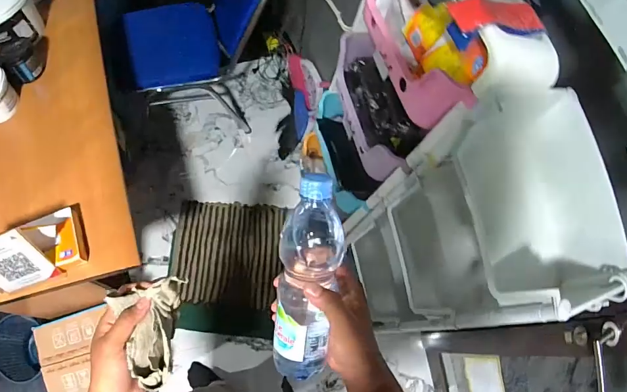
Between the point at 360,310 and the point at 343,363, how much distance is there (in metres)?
0.06

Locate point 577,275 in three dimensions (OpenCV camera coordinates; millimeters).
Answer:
(572, 130, 709)

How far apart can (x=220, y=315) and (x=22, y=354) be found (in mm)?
822

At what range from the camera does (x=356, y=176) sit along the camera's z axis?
1.15 m

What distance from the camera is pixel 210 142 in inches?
66.40

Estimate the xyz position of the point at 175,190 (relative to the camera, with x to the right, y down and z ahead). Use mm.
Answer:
(-560, -30, 1583)

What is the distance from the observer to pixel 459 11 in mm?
539

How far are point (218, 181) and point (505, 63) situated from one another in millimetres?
1267

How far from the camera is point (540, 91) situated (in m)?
0.58

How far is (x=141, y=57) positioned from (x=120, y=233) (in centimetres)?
80.1

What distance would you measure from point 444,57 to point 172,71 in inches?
38.50

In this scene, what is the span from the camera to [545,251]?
2.216 ft

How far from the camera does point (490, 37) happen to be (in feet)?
1.75

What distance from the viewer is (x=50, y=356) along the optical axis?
0.98 metres

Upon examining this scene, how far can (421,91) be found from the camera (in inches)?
26.98

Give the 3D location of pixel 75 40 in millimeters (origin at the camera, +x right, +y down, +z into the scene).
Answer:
(-633, -473, 946)

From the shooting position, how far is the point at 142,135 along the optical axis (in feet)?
5.52
